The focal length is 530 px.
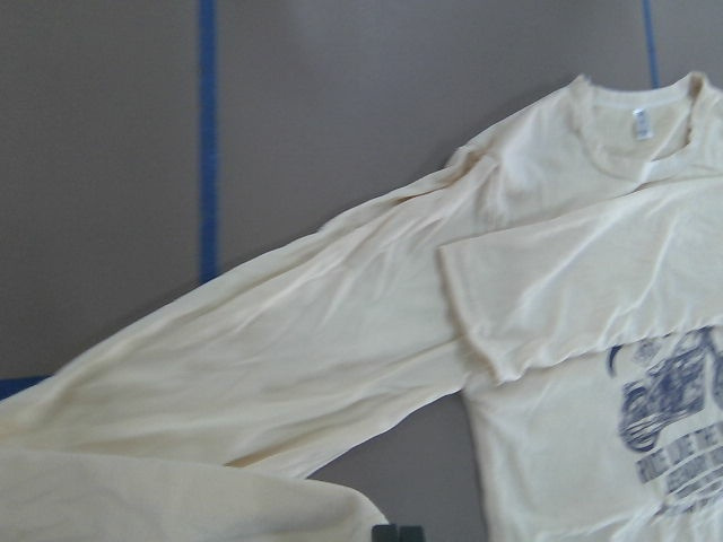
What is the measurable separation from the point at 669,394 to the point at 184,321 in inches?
15.42

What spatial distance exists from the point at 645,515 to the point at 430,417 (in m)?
0.21

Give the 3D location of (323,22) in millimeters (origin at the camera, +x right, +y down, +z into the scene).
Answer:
(-24, -160, 334)

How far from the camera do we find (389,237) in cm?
33.4

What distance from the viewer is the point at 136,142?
0.28 meters

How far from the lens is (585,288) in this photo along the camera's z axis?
39.9cm

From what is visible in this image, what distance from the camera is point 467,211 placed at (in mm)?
365

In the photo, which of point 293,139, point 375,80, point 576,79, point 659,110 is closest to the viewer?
point 293,139

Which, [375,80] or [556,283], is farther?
[556,283]

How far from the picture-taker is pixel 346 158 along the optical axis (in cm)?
33.0

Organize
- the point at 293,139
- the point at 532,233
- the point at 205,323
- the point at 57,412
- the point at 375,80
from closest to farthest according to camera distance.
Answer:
1. the point at 57,412
2. the point at 205,323
3. the point at 293,139
4. the point at 375,80
5. the point at 532,233

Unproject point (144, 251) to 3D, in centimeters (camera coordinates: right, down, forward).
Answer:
(-11.3, -1.2, 27.2)

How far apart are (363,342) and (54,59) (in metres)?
0.22

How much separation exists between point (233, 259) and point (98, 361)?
0.09 metres

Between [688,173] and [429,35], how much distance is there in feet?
0.94

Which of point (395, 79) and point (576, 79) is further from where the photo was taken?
point (576, 79)

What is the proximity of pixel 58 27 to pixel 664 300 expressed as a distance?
0.46 m

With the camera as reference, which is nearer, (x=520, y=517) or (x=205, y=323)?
(x=205, y=323)

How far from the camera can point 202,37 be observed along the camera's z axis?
0.30m

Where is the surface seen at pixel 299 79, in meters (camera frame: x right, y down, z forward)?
(-0.038, -0.119, 0.322)

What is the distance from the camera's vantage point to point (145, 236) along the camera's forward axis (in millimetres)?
273

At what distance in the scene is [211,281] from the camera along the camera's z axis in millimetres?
280

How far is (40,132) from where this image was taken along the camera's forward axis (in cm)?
25.7
